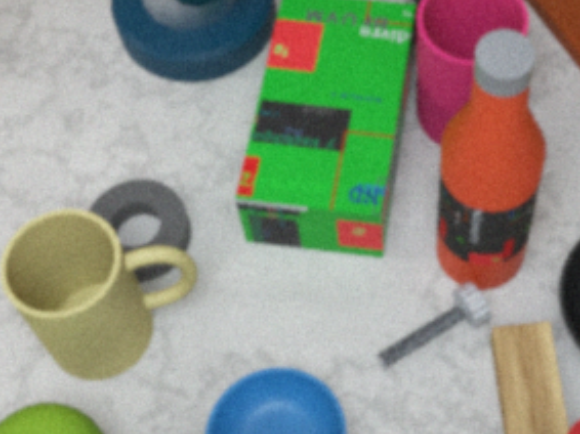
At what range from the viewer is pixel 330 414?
0.738 meters

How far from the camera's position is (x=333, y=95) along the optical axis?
0.779 m

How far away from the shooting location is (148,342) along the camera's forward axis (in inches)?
30.71

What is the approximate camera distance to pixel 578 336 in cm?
73.3
